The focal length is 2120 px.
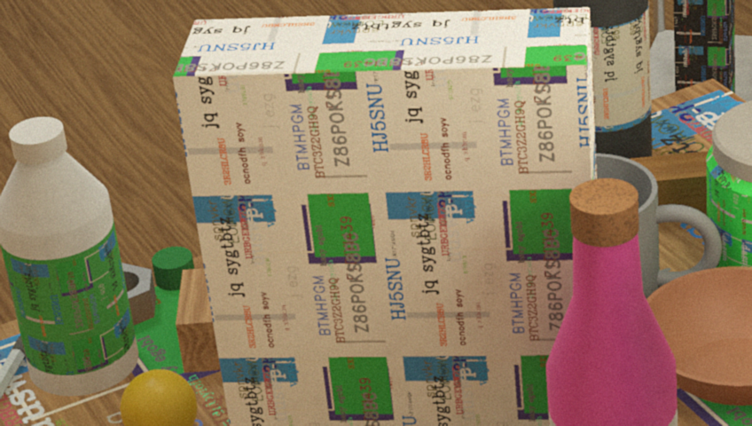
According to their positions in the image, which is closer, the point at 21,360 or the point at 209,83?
the point at 209,83

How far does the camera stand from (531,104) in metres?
0.95

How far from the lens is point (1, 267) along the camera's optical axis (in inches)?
106.27

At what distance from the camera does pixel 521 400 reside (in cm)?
103.7

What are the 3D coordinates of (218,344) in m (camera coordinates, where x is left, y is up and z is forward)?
(0.077, -0.065, 1.039)

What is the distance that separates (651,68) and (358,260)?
199.8cm

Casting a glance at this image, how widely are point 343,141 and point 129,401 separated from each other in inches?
10.64

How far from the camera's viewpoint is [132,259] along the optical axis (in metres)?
2.69

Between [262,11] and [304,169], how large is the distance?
7.509ft

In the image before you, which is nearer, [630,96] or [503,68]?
[503,68]

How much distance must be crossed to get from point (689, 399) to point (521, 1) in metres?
2.06

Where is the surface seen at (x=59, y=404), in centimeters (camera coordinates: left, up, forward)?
(18.3, -11.1, 122.9)

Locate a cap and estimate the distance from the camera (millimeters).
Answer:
[171,266], 1311 millimeters

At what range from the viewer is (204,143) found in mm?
977

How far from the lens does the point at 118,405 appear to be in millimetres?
1223

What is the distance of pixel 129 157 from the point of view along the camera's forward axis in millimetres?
2906

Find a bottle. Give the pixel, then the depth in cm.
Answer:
(64, 266), 118.7 cm

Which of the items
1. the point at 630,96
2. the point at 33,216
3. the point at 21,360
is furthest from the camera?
the point at 630,96

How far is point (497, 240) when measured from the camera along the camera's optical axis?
988 millimetres
